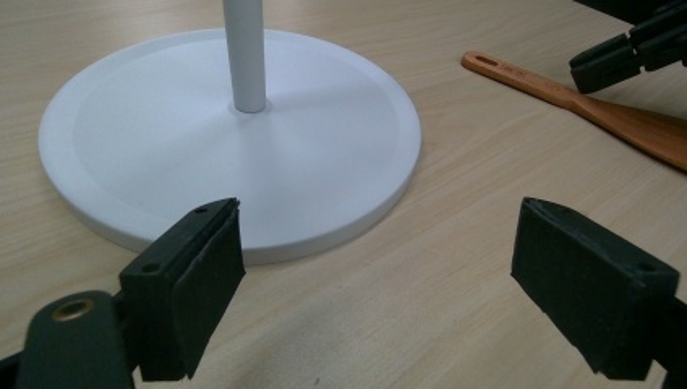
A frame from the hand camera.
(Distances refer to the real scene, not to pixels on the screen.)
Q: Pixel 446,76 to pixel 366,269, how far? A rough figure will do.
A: 0.20 m.
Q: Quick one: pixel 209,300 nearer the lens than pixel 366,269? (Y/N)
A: Y.
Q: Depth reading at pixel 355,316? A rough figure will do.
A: 0.14 m.
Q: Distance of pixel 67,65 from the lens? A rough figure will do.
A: 0.23 m.
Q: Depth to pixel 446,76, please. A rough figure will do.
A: 0.29 m.
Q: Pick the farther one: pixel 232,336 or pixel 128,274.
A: Pixel 232,336.
